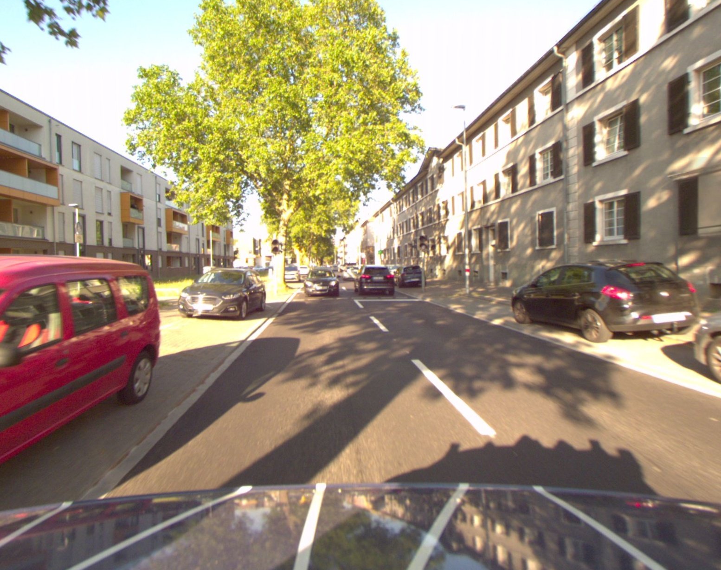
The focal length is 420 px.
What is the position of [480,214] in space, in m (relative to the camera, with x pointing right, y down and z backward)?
(7.26, -4.42, -27.08)

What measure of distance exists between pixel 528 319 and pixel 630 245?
623 cm

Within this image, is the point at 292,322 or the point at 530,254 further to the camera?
the point at 530,254

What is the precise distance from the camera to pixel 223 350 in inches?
329

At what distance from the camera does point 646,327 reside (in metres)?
7.68

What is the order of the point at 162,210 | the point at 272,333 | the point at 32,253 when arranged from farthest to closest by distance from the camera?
the point at 162,210 → the point at 32,253 → the point at 272,333

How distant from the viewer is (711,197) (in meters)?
11.4

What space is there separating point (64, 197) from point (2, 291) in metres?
34.6

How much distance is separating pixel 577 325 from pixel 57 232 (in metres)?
34.2

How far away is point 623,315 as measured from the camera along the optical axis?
7773 millimetres

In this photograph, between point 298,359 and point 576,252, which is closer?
point 298,359

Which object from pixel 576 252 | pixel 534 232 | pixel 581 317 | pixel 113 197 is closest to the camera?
pixel 581 317

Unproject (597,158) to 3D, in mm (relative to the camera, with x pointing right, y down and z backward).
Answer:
(8171, -4421, -15560)

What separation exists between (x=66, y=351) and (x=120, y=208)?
42.4 metres

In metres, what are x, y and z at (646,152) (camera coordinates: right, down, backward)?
(8.41, -3.98, -13.43)

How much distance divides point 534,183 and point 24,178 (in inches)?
1172

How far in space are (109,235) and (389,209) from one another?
35.0 metres

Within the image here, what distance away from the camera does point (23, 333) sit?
3.18m

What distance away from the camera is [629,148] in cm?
1395

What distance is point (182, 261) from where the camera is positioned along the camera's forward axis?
57.8 meters

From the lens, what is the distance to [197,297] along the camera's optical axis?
36.5 ft

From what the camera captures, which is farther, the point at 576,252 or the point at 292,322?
the point at 576,252

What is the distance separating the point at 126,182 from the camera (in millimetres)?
40822
